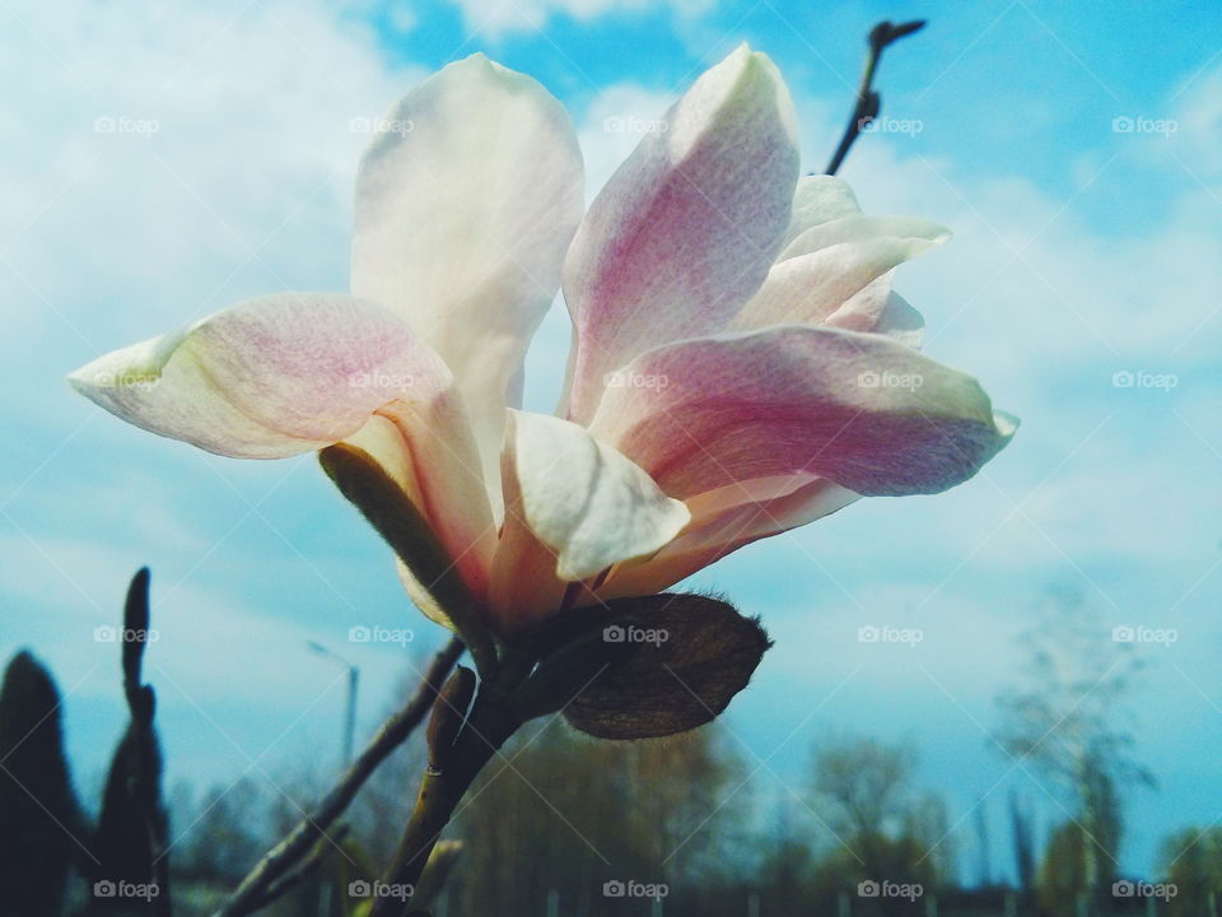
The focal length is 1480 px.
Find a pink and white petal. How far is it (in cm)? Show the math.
Position in the image: (471, 227)
Edge pixels: (475, 55), (498, 510)
Apparent size = √((498 - 475)² + (510 - 55)²) = 456 px
Actual size ≈ 7.1 cm
Distance = focal length · actual size / apparent size = 1480 · 7.1 / 456 = 23.0 cm
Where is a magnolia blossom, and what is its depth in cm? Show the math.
Position in the image: (656, 372)
Edge pixels: (77, 372), (968, 378)
Apparent size = √((968 - 77)² + (378 - 372)²) = 891 px
Actual size ≈ 13.3 cm
Distance = focal length · actual size / apparent size = 1480 · 13.3 / 891 = 22.1 cm
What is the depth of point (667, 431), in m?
0.216
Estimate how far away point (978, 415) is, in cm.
20.3
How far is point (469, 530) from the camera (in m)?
0.224
